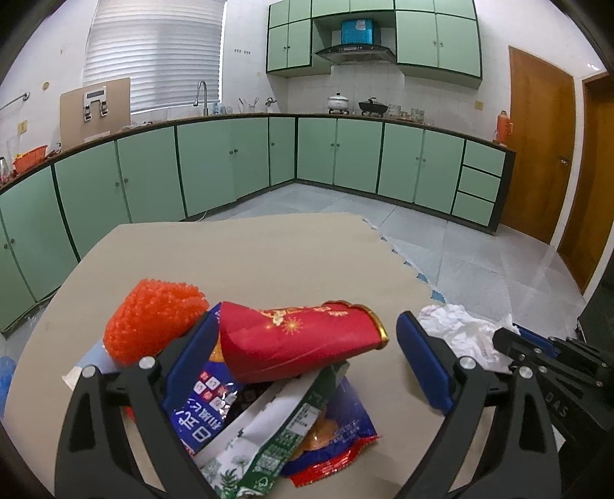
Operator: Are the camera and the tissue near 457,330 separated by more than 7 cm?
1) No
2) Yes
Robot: 2
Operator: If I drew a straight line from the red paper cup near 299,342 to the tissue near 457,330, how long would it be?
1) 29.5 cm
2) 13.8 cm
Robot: 2
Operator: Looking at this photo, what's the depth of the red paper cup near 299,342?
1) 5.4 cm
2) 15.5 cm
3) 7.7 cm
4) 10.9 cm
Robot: 4
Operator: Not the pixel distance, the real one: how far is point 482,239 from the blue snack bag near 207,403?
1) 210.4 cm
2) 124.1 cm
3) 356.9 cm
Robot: 1
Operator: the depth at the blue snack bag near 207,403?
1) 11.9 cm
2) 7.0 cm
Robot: 1
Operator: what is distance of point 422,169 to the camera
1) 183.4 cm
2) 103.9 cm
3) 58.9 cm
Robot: 1
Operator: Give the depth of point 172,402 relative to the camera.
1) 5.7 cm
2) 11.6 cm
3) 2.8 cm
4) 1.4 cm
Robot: 1
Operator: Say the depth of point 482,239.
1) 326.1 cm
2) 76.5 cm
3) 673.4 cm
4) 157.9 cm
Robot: 4
